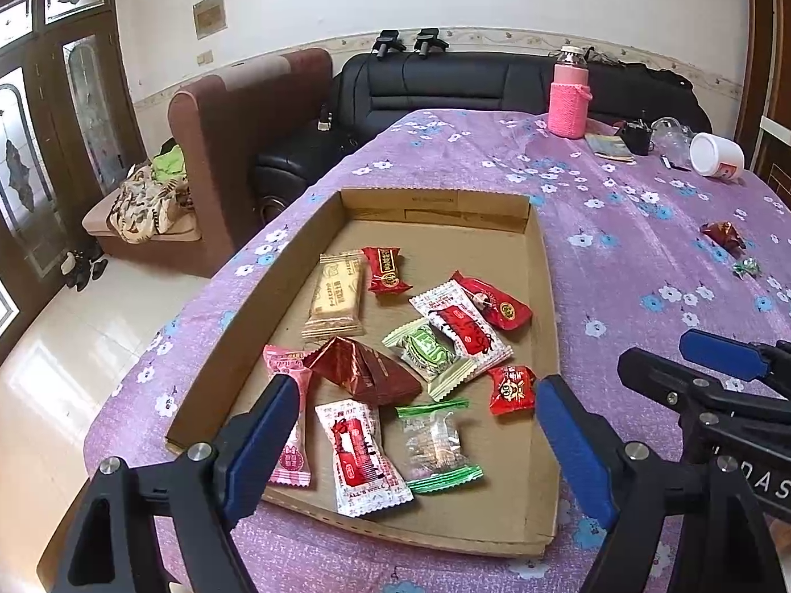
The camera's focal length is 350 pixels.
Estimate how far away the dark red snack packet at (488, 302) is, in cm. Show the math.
True span ≈ 5.5 cm
Opposite edges: (460, 286), (524, 324)
Span in the image = √((524 − 460)² + (324 − 286)²) = 74 px
Distance from the camera = focal length × true span ÷ span in the image = 350 × 5.5 ÷ 74 = 26.0 cm
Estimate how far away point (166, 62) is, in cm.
179.8
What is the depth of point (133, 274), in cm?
166.1
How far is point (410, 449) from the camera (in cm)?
17.2
